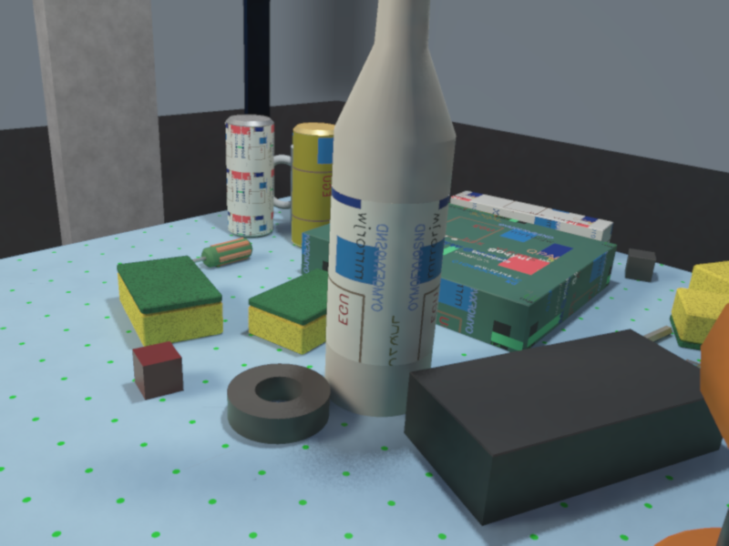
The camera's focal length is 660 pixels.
1. Need depth of the block located at (640,265) from the camera.
Around 27.8 in.
2. Tell which is farther away: the box located at (557,420) or the screwdriver located at (226,252).
The screwdriver.
3. What is the distance between the camera and the spot at (400,267)?
Around 16.1 in.
4. Could you estimate how far the can located at (312,177) is from the camera?
Around 27.9 in.
5. the depth at the spot at (255,157)?
Around 28.8 in.
6. How much distance separates the camera from the spot at (426,540)?
Around 13.7 in.
